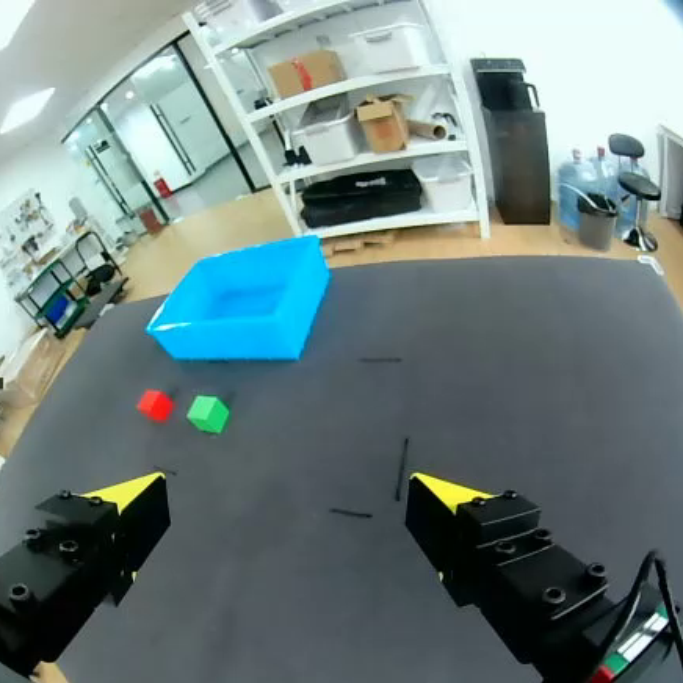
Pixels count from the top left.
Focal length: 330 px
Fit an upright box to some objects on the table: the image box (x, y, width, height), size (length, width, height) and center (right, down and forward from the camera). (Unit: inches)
- green cube: [186, 396, 43, 38]; [1.4, 1.4, 1.1]; [-5.7, 3.3, 13.5] in

